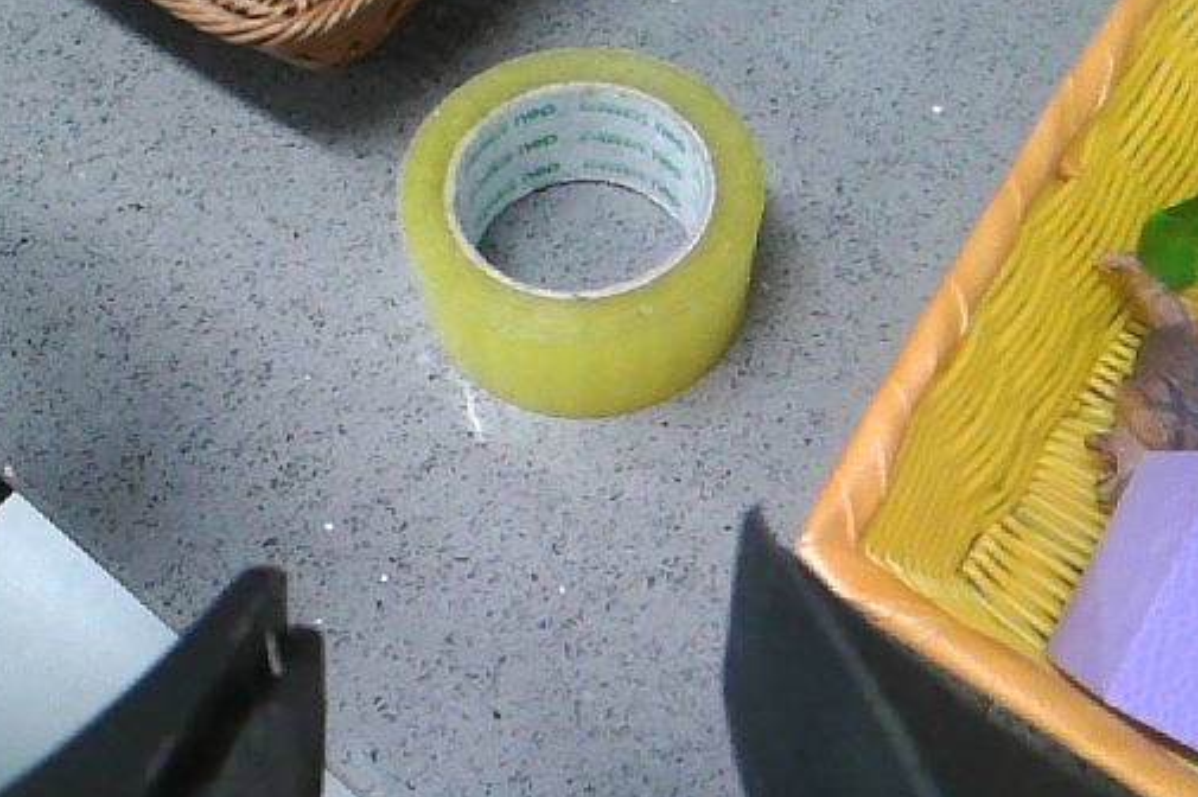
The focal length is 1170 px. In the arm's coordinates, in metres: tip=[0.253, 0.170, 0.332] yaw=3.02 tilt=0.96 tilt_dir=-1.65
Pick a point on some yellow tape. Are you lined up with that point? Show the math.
Yellow tape: at (544, 119)
Where the gripper would land if it went straight down: below the image
Error right in the image ≈ 0.001 m
Error up in the image ≈ 0.233 m
Image right, in the arm's axes = (cos(yaw), sin(yaw)) = (cos(3.02), sin(3.02)) = (-0.993, 0.121)
Image up, in the arm's axes = (-sin(yaw), cos(yaw)) = (-0.121, -0.993)
Move = error right × image right + error up × image up = 0.001 × (-0.993, 0.121) + 0.233 × (-0.121, -0.993) = (-0.029, -0.231) m
Target = tip + move = (0.253, 0.170) + (-0.029, -0.231) = (0.224, -0.061) m
Length of the move = √((-0.029)² + (-0.231)²) = 0.233 m
Lined up (within 0.02 m)? 0.233 ≥ 0.02, so no
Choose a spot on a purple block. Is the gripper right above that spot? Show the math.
Purple block: at (1156, 634)
Where the gripper would land if it went straight down: below the image
Error right in the image ≈ 0.125 m
Error up in the image ≈ 0.047 m
Image right, in the arm's axes = (cos(yaw), sin(yaw)) = (cos(3.02), sin(3.02)) = (-0.993, 0.121)
Image up, in the arm's axes = (-sin(yaw), cos(yaw)) = (-0.121, -0.993)
Move = error right × image right + error up × image up = 0.125 × (-0.993, 0.121) + 0.047 × (-0.121, -0.993) = (-0.130, -0.032) m
Target = tip + move = (0.253, 0.170) + (-0.130, -0.032) = (0.123, 0.138) m
Length of the move = √((-0.130)² + (-0.032)²) = 0.134 m
Lined up (within 0.02 m)? 0.134 ≥ 0.02, so no
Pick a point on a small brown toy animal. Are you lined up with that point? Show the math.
Small brown toy animal: at (1189, 397)
Where the gripper would land if it went straight down: below the image
Error right in the image ≈ 0.165 m
Error up in the image ≈ 0.118 m
Image right, in the arm's axes = (cos(yaw), sin(yaw)) = (cos(3.02), sin(3.02)) = (-0.993, 0.121)
Image up, in the arm's axes = (-sin(yaw), cos(yaw)) = (-0.121, -0.993)
Move = error right × image right + error up × image up = 0.165 × (-0.993, 0.121) + 0.118 × (-0.121, -0.993) = (-0.178, -0.097) m
Target = tip + move = (0.253, 0.170) + (-0.178, -0.097) = (0.075, 0.073) m
Length of the move = √((-0.178)² + (-0.097)²) = 0.203 m
Lined up (within 0.02 m)? 0.203 ≥ 0.02, so no
